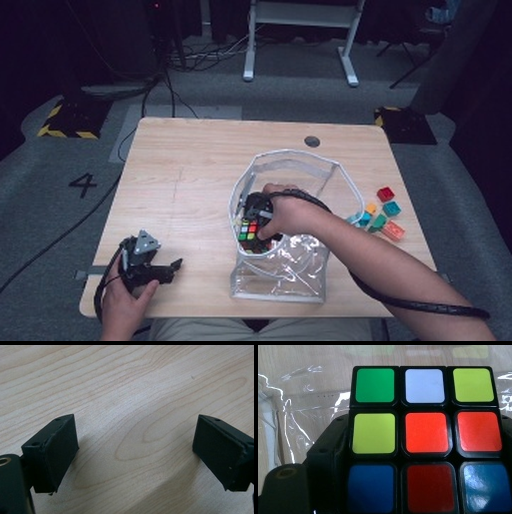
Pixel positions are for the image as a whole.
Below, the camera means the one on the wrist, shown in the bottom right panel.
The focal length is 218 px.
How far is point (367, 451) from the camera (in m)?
0.072
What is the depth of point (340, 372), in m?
0.165
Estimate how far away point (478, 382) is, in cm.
8.3
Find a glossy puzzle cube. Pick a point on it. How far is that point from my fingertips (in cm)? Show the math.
Where the fingertips would meet: at (418, 429), depth: about 11.2 cm
Glossy puzzle cube: at (425, 442), depth: about 7.3 cm
Ahead = object depth - fingertip depth = 7.3 - 11.2 = -3.9 cm
Right of the fingertips: about -0.1 cm
Down from the fingertips: about 0.2 cm
Straight-line distance = sqrt(ahead^2 + right^2 + down^2) = sqrt((-3.9)^2 + (-0.1)^2 + 0.2^2) = 3.9 cm
